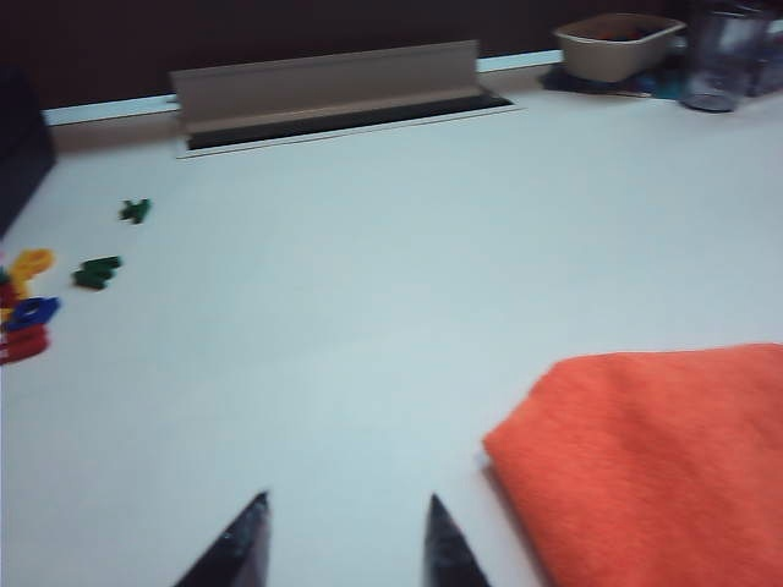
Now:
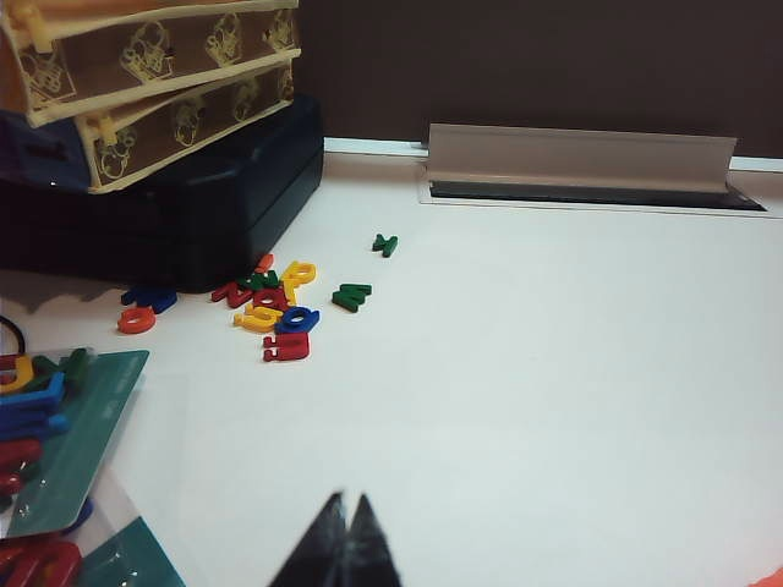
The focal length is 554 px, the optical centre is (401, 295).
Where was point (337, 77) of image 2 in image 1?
[47, 38]
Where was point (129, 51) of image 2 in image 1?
out of view
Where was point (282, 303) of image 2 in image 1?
[11, 299]
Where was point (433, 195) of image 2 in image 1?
[190, 147]
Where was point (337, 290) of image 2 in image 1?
[79, 270]
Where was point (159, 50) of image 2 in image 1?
out of view
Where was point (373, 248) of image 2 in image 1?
[122, 217]
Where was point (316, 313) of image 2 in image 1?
[53, 300]
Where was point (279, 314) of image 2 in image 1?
[8, 312]
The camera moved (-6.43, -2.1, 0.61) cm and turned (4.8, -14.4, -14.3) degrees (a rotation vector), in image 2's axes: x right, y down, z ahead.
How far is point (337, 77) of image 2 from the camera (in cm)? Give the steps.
In image 1: (47, 38)
Lens distortion: small
With the camera's turn undone = (47, 38) rotated by (-4.8, 14.4, 14.3) degrees = (283, 62)
Shift in x = 283 - 337 = -54 px
Pixels from centre = 283 - 401 = -118 px
Depth = (focal length * move right - pixels from centre * move ahead) / shift = (554 * (-6.43) - (-118) * 0.61) / (-54) = (-3562.22 - (-71.98)) / (-54) = -3490.24 / (-54) = 64.6 cm
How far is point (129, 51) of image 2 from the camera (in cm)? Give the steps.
In image 1: out of view, so can't triangulate
Estimated depth ~ 33.1 cm
